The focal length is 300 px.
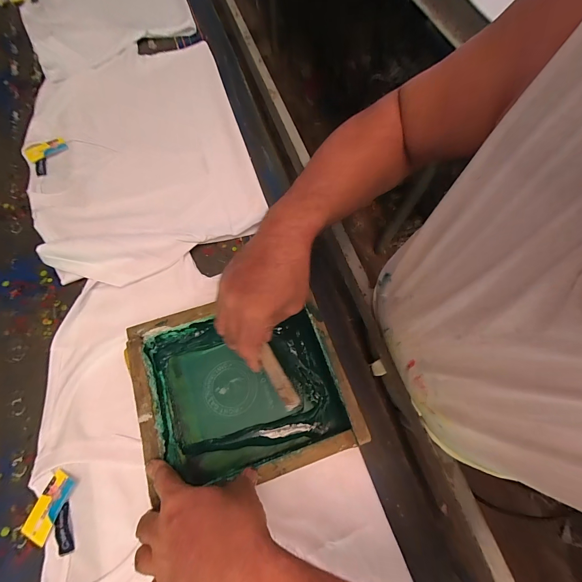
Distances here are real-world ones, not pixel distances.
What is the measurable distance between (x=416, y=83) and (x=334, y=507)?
0.497 m

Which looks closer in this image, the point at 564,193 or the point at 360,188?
the point at 564,193

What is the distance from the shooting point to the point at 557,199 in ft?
0.650

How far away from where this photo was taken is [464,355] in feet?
0.932

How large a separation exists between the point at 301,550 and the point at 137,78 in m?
0.901

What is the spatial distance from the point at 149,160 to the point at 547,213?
1.987ft

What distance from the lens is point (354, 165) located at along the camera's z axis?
1.069 ft

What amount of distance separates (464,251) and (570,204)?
0.085 m

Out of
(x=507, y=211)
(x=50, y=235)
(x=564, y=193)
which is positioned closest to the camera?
(x=564, y=193)

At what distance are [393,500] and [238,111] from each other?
2.416 ft

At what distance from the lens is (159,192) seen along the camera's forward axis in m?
0.533

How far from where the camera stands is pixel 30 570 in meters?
0.347

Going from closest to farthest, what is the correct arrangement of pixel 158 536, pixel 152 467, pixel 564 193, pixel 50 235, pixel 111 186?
1. pixel 564 193
2. pixel 158 536
3. pixel 152 467
4. pixel 50 235
5. pixel 111 186

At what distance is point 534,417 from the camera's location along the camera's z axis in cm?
23.2

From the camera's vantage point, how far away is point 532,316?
22.0 cm

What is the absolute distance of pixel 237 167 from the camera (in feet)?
1.852

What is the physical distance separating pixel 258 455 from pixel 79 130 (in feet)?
2.268

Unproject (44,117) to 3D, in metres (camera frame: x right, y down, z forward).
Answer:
(-0.507, -0.356, 0.616)

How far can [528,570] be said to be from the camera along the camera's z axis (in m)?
1.127

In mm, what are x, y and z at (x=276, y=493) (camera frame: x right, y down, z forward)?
(-17, 250, 371)

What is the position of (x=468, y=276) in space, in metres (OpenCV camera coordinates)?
(0.158, -0.013, 0.268)

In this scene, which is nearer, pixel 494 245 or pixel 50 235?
pixel 494 245

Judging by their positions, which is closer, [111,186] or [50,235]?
[50,235]
